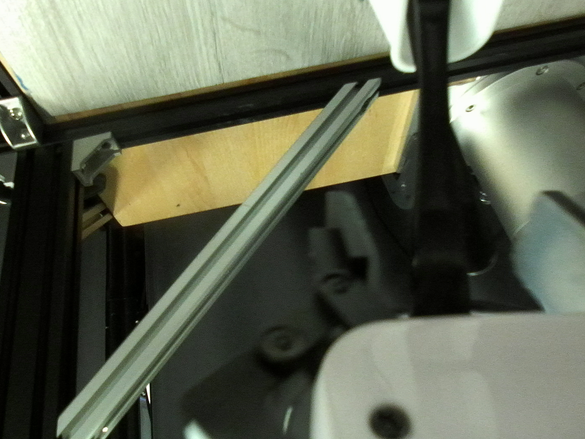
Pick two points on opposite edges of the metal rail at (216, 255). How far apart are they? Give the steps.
Real span ≈ 2.6 cm
Opposite edges: (205, 246), (237, 273)
Span in the image = sqrt((237 - 205)^2 + (273 - 246)^2) = 42 px
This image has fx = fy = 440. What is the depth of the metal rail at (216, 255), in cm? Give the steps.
Distance = focal length * real span / span in the image = 440 * 2.6 / 42 = 27.2 cm
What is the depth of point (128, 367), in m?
0.229
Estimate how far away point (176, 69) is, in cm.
29.9
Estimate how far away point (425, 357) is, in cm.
7.7
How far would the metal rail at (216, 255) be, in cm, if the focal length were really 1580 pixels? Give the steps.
Distance = focal length * real span / span in the image = 1580 * 2.6 / 42 = 97.8 cm
